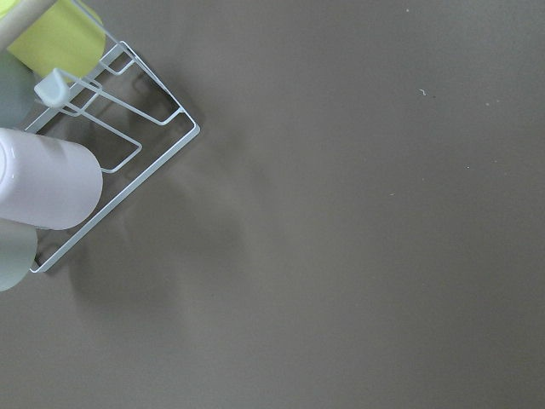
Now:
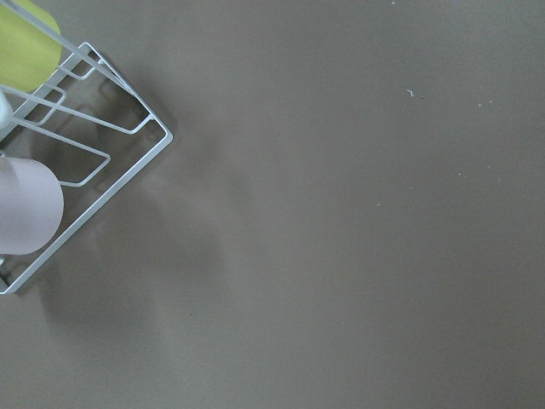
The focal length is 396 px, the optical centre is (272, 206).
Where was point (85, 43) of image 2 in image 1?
[121, 42]
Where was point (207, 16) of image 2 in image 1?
[234, 20]
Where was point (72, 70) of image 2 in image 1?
[109, 65]
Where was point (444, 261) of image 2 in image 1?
[453, 248]
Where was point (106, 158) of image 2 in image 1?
[138, 147]
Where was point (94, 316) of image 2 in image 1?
[121, 295]
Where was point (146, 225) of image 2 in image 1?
[173, 210]
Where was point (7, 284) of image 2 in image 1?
[38, 264]
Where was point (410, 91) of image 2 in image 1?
[422, 90]
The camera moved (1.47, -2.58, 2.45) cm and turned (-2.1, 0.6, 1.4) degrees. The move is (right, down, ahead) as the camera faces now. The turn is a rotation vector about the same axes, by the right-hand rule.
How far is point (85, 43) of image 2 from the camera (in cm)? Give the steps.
Same point in image 1: (121, 42)
Lens distortion: small
With the camera's turn undone = (121, 42) rotated by (2.1, -0.6, -1.4) degrees = (110, 28)
Shift in x = 110 - 85 = 25 px
Pixels from centre = 110 - 272 = -162 px
Depth = (focal length * move right - pixels from centre * move ahead) / shift = (396 * 1.47 - (-162) * 2.45) / 25 = (582.12 - (-396.9)) / 25 = 979.02 / 25 = 39.2 cm
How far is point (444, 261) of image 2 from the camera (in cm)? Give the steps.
Same point in image 1: (453, 248)
Lens distortion: small
With the camera's turn undone = (453, 248) rotated by (2.1, -0.6, -1.4) degrees = (448, 229)
Shift in y = 229 - 261 = -32 px
Pixels from centre = 229 - 206 = 23 px
Depth = (focal length * move down - pixels from centre * move ahead) / shift = (396 * (-2.58) - 23 * 2.45) / (-32) = (-1021.68 - 56.35) / (-32) = -1078.03 / (-32) = 33.7 cm
